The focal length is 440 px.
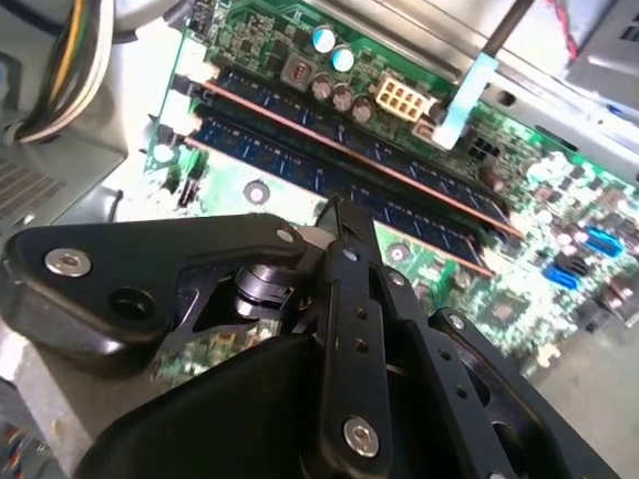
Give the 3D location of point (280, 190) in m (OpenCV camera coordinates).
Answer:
(-0.018, -0.022, 0.202)

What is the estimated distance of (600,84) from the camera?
16.6cm

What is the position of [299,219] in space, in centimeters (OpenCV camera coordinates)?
(-0.9, -0.9, 20.9)

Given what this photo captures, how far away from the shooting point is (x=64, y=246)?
73mm

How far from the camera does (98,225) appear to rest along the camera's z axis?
3.19 inches

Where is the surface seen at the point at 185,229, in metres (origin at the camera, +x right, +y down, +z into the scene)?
(-0.028, -0.002, 0.093)

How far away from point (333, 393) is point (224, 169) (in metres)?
0.148

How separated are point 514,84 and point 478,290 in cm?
10.4

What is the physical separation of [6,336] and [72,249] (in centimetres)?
1.6

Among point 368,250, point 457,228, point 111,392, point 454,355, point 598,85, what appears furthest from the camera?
point 457,228

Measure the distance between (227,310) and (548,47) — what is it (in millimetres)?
176

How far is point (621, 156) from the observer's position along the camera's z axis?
8.09 inches

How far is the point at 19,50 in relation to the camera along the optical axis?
180 millimetres

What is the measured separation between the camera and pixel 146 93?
18.8cm

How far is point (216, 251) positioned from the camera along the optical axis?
0.299 feet

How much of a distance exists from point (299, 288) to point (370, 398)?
0.045 m

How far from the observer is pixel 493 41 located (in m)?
0.160

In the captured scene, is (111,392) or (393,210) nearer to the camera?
(111,392)

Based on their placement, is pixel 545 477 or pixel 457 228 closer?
pixel 545 477

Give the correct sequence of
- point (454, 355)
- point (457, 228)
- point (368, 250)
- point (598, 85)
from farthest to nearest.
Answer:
point (457, 228) > point (598, 85) > point (368, 250) > point (454, 355)

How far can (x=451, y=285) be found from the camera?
0.750 ft

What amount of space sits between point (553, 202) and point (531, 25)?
0.079m
